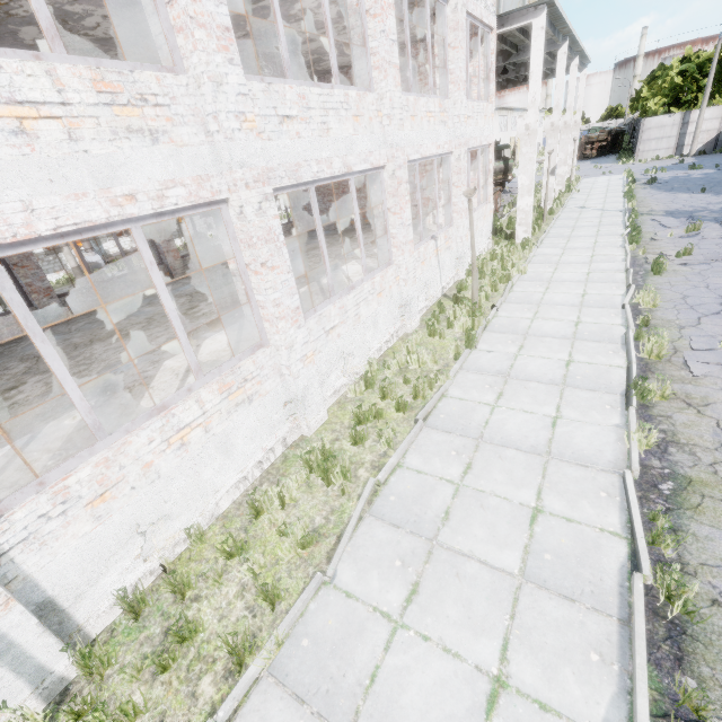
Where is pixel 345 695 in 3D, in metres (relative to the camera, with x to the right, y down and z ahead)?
(-0.14, 3.09, 3.33)

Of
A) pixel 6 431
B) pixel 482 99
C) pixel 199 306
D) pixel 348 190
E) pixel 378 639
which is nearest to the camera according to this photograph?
pixel 378 639

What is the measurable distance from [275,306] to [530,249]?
12233 mm

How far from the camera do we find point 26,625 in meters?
3.39

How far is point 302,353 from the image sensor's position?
20.3 feet

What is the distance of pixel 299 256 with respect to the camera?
49.6 feet

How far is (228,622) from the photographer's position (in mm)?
4047

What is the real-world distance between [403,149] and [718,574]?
341 inches

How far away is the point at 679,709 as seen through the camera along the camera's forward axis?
9.62 ft

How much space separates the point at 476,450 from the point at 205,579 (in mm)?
4180

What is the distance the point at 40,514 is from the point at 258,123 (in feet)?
17.5

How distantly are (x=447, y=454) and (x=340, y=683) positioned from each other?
323cm

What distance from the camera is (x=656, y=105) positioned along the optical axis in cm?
4028

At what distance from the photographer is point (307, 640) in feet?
12.4

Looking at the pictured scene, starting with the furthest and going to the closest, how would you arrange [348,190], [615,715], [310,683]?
1. [348,190]
2. [310,683]
3. [615,715]

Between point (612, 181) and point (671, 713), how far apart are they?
34689 mm

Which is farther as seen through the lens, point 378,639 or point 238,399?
point 238,399

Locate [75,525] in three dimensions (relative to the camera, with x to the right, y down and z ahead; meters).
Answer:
(-3.00, 1.72, 3.79)

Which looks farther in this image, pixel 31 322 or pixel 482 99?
pixel 482 99

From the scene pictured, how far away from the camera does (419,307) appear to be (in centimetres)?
1055

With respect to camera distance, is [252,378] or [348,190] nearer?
[252,378]

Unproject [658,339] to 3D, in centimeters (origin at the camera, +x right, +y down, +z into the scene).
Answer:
(598, -44, 726)

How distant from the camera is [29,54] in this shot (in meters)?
3.11
